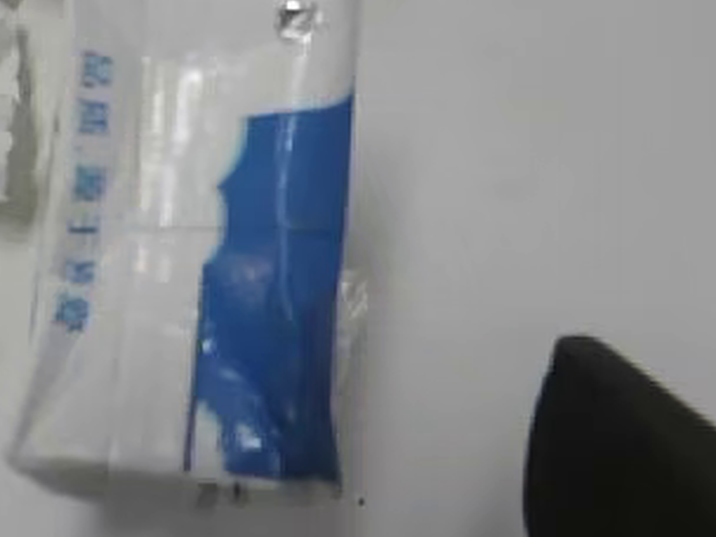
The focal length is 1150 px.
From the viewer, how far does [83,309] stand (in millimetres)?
114

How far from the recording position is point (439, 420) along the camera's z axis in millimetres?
226

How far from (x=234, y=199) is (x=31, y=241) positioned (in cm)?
11.2

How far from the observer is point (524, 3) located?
24.1 cm

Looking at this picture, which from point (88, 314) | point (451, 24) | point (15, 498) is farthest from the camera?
point (451, 24)

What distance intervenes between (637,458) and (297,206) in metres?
0.040

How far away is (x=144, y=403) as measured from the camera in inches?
4.41

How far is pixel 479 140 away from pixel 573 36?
0.099 feet

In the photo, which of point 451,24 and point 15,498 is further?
point 451,24

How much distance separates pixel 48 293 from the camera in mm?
114

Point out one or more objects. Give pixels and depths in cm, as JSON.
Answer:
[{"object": "milk", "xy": [191, 246], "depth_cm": 11.5}]

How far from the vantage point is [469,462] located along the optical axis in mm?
226

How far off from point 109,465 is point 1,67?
121mm

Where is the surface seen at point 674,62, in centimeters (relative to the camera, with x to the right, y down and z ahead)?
(6.4, -4.2, 24.5)

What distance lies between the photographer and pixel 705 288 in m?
0.240

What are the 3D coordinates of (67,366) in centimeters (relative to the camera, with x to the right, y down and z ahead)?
(-2.9, 1.0, 11.3)

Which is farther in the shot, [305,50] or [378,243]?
[378,243]

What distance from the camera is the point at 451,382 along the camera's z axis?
0.747 feet
